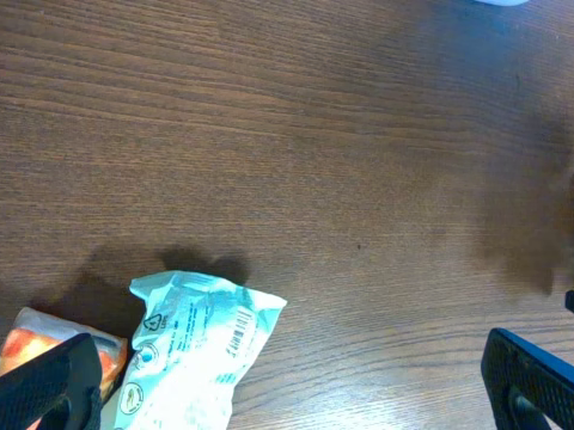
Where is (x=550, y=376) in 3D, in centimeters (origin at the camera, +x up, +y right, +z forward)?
(-3.0, 4.9, 7.0)

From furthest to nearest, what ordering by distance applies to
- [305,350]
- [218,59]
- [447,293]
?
[447,293] → [305,350] → [218,59]

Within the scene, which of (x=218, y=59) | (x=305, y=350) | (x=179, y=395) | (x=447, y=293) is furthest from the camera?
(x=447, y=293)

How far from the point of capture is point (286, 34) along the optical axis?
0.234 meters

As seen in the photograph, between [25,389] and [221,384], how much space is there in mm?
135

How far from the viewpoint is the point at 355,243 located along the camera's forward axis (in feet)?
0.844

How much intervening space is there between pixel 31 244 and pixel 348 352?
196 mm

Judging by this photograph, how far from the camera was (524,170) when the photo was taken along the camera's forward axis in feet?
1.021

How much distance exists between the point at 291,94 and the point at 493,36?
17.8 cm

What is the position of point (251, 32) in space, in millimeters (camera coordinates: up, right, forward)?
(106, -20, 226)

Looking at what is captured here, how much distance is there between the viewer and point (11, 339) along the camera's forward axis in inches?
6.71

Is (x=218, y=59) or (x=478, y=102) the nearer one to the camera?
(x=218, y=59)

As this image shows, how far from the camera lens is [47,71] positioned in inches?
7.51

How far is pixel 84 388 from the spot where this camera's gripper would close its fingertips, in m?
0.048

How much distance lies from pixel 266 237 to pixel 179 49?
0.116 metres

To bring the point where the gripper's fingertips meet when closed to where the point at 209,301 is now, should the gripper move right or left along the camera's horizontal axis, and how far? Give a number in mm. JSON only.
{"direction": "left", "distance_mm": 39}

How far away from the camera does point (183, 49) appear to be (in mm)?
213

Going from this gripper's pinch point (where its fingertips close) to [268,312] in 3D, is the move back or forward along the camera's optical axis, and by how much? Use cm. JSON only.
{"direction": "forward", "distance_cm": 11.8}

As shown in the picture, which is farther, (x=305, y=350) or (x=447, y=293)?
(x=447, y=293)

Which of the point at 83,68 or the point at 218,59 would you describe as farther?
the point at 218,59

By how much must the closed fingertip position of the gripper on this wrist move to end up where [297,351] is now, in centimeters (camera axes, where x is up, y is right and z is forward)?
(-5.3, 0.6, 15.0)

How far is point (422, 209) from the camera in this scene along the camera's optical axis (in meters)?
0.276

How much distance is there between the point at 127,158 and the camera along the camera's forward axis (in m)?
0.205

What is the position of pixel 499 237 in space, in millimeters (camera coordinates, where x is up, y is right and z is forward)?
(-18, 169, 304)

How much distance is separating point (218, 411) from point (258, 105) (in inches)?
6.63

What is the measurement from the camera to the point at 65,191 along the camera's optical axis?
196mm

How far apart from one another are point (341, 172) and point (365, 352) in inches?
4.88
